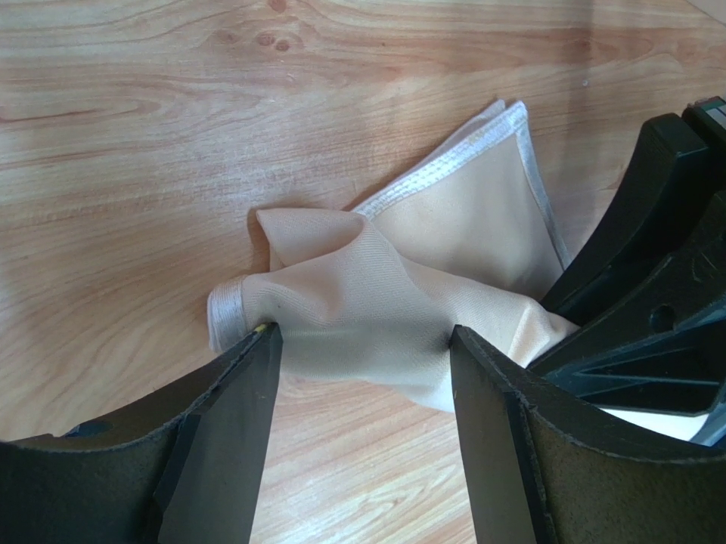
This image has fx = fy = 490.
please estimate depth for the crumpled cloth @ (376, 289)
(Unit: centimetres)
15.0
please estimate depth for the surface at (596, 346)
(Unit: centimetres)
16.8
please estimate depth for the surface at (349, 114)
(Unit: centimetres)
16.1
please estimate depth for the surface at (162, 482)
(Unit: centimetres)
6.5
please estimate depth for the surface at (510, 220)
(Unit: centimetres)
20.5
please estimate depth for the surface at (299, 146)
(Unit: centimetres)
15.4
